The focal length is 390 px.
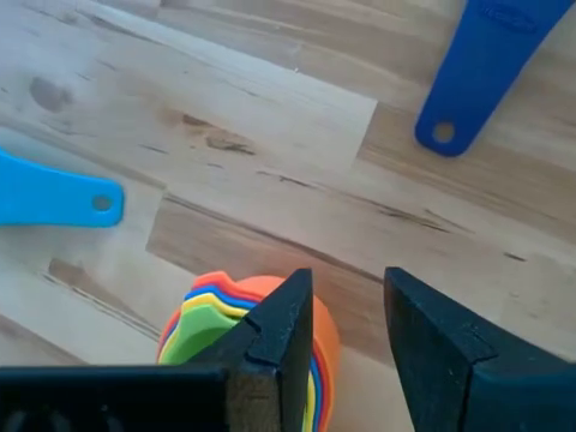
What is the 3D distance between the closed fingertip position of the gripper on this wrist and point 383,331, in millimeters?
119

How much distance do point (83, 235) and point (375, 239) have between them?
0.618ft

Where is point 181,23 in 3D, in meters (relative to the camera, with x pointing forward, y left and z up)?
(0.235, 0.062, 0.115)

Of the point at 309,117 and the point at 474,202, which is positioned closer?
the point at 474,202

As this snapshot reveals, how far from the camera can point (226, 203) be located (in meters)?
0.234

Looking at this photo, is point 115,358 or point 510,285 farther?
point 115,358

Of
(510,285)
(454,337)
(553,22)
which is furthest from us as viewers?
(510,285)

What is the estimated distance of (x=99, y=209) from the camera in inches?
9.81

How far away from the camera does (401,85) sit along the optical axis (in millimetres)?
202

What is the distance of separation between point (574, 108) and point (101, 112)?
0.883 feet

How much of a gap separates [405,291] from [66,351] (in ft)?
0.873

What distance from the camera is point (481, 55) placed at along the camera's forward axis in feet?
0.572

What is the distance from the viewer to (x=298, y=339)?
0.240ft

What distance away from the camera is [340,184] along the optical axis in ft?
0.704

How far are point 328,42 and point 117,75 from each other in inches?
5.27

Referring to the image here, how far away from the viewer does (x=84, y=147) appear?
0.259 m

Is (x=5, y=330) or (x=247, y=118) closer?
(x=247, y=118)

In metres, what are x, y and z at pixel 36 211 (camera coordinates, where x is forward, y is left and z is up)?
(0.245, 0.151, 0.003)

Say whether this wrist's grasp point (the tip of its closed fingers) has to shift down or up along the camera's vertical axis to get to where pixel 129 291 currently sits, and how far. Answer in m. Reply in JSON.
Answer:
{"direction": "down", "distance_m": 0.029}

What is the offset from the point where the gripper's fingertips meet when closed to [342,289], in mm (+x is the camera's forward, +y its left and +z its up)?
(109, -13, -23)

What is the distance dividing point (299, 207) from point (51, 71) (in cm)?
18.8

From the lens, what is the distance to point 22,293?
0.916ft

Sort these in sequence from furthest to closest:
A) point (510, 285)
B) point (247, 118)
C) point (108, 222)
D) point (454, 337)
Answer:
point (108, 222)
point (247, 118)
point (510, 285)
point (454, 337)

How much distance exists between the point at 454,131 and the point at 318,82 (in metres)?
0.078

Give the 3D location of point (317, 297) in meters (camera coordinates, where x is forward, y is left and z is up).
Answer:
(0.221, -0.017, -0.046)

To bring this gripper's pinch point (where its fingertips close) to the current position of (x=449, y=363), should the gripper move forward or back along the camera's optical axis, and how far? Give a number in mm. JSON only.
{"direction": "back", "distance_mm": 44}

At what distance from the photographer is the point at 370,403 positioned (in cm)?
21.7
